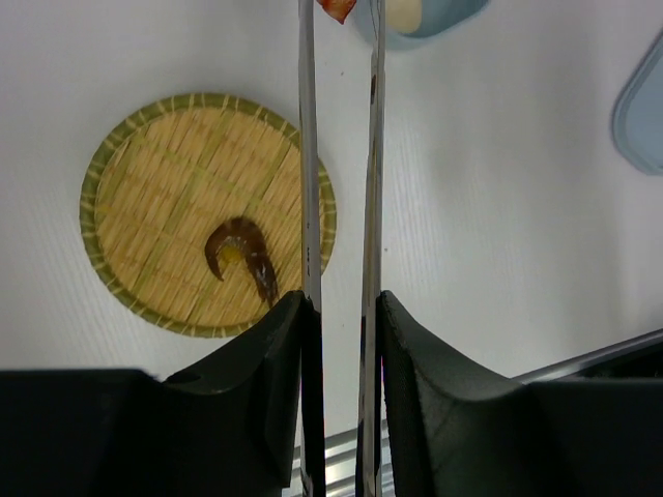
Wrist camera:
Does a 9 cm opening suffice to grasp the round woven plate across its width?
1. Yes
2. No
2

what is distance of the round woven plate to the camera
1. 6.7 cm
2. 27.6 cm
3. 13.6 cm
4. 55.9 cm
2

